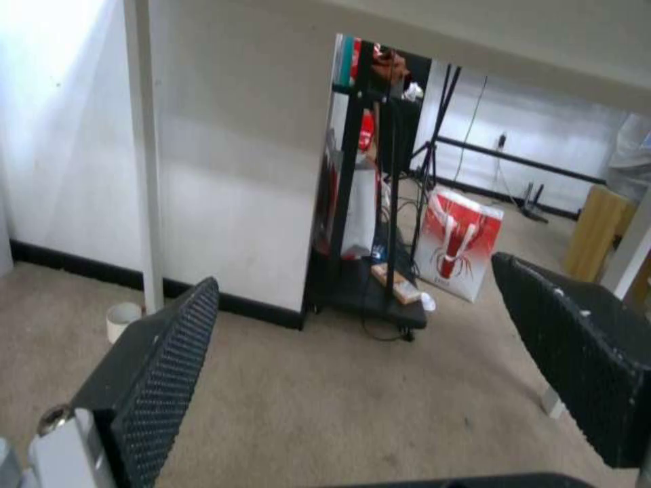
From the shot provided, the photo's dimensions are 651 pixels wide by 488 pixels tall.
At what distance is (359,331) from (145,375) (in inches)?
41.71

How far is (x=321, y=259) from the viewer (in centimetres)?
124.9

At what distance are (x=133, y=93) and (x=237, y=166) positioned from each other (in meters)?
0.268

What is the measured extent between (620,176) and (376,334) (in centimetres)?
161.7

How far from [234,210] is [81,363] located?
0.467 meters

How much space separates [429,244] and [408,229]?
0.439m

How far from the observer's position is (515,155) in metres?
2.870

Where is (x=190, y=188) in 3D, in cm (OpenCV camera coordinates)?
(-38.1, -13.0, 92.3)

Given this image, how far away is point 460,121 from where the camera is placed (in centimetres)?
281.1

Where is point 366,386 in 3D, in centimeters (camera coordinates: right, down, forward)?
(11.2, 28.7, 92.8)

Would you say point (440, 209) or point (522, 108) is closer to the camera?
point (440, 209)

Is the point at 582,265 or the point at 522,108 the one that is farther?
the point at 522,108

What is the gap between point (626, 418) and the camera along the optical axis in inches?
2.66

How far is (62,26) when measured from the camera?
2.652 ft

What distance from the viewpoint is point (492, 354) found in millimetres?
1167

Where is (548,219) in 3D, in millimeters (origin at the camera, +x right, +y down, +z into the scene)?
(1928, -206, 2856)

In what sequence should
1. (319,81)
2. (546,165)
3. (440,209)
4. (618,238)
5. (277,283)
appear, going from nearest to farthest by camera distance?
(319,81) < (277,283) < (440,209) < (618,238) < (546,165)

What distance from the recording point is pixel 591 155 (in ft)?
9.221

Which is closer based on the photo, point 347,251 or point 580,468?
point 580,468

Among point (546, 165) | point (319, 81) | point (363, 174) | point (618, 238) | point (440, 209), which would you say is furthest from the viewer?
point (546, 165)

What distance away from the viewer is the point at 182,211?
947 millimetres

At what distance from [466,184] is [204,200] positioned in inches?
102.30

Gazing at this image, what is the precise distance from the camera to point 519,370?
44.53 inches
